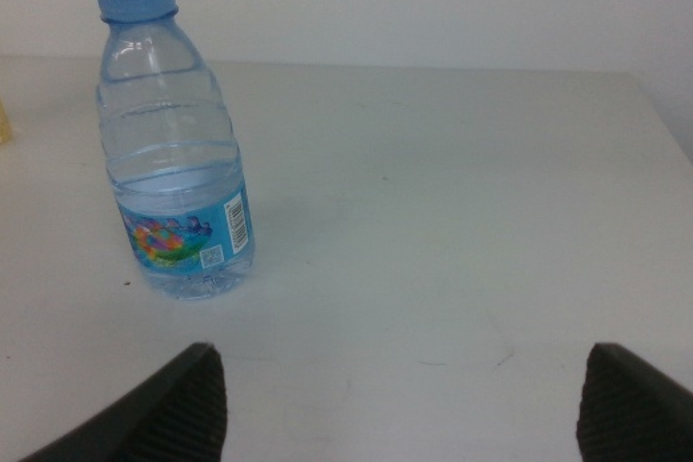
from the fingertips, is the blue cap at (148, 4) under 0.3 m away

Yes

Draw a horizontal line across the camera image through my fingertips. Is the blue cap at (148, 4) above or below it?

Above

